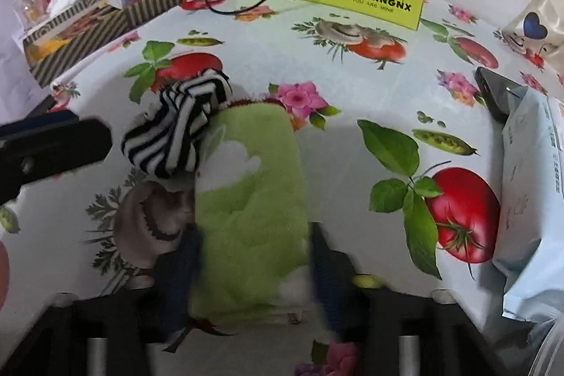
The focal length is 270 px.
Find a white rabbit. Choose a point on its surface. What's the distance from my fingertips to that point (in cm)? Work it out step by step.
Where the fingertips would meet: pixel (252, 234), depth ~ 12.9 cm
White rabbit: pixel (223, 167), depth ~ 12.9 cm
Forward = object depth - fingertip depth = 12.9 - 12.9 = 0.0 cm
Right of the fingertips ~ -1.4 cm
Down from the fingertips ~ -3.3 cm
Total distance = sqrt(forward**2 + right**2 + down**2) = sqrt(0.0**2 + (-1.4)**2 + (-3.3)**2) = 3.6 cm
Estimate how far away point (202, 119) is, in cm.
13.4
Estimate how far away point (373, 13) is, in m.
0.274
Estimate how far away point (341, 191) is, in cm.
14.7
